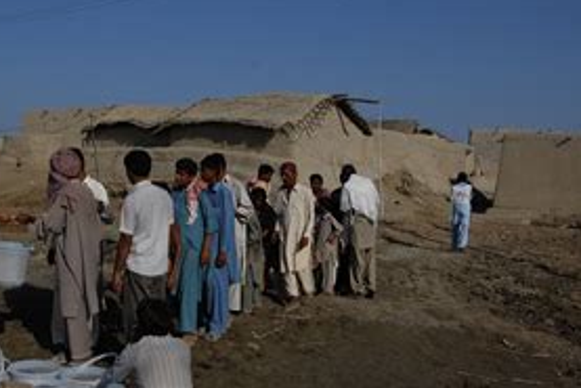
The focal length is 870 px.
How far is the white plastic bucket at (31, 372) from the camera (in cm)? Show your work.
Edges: (6, 369), (61, 369)
Actual size ≈ 35.2 cm
Size in the image = 61 − 6 = 55 px
Distance = focal length × actual size ÷ size in the image = 870 × 35.2 ÷ 55 = 556.8 cm
